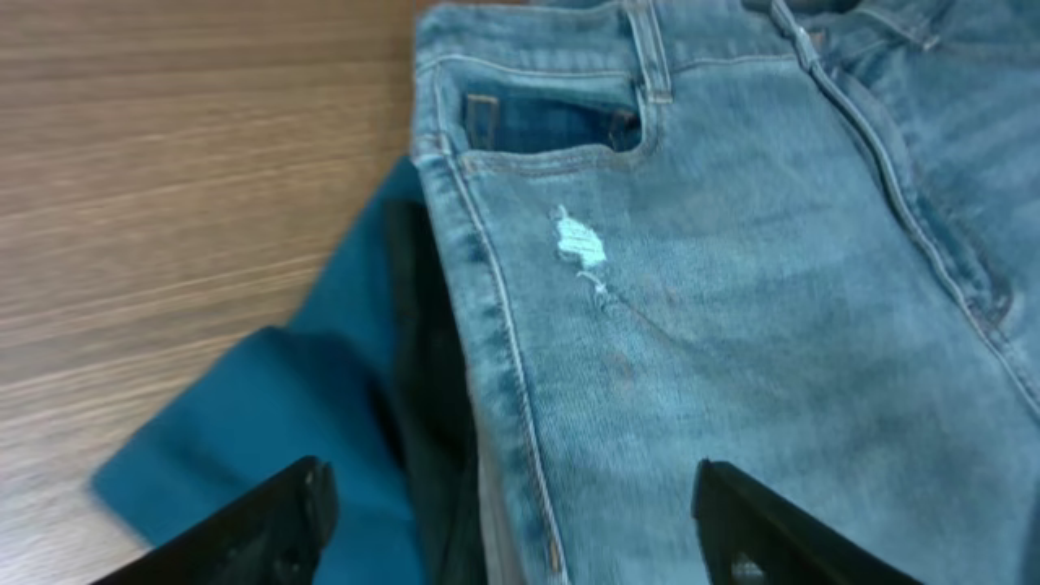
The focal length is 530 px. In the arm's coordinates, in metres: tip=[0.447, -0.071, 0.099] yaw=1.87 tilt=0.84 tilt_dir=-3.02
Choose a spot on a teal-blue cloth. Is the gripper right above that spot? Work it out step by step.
Teal-blue cloth: pixel (277, 408)
Going straight down, the gripper lands at: (464, 495)
Error right in the image ≈ -0.061 m
Error up in the image ≈ 0.025 m
Image right, in the arm's axes = (cos(yaw), sin(yaw)) = (cos(1.87), sin(1.87)) = (-0.295, 0.956)
Image up, in the arm's axes = (-sin(yaw), cos(yaw)) = (-0.956, -0.295)
Move = error right × image right + error up × image up = -0.061 × (-0.295, 0.956) + 0.025 × (-0.956, -0.295) = (-0.006, -0.066) m
New position = tip + move = (0.447, -0.071) + (-0.006, -0.066) = (0.441, -0.137) m
Distance to move = √((-0.006)² + (-0.066)²) = 0.066 m
Lined up (within 0.02 m)? 0.066 ≥ 0.02, so no
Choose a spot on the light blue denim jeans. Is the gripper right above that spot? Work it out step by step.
Light blue denim jeans: pixel (732, 179)
Going straight down, the gripper lands at: (464, 495)
Error right in the image ≈ 0.104 m
Error up in the image ≈ 0.123 m
Image right, in the arm's axes = (cos(yaw), sin(yaw)) = (cos(1.87), sin(1.87)) = (-0.295, 0.956)
Image up, in the arm's axes = (-sin(yaw), cos(yaw)) = (-0.956, -0.295)
Move = error right × image right + error up × image up = 0.104 × (-0.295, 0.956) + 0.123 × (-0.956, -0.295) = (-0.148, 0.063) m
New position = tip + move = (0.447, -0.071) + (-0.148, 0.063) = (0.299, -0.008) m
Distance to move = √((-0.148)² + 0.063²) = 0.161 m
Lined up (within 0.02 m)? 0.161 ≥ 0.02, so no
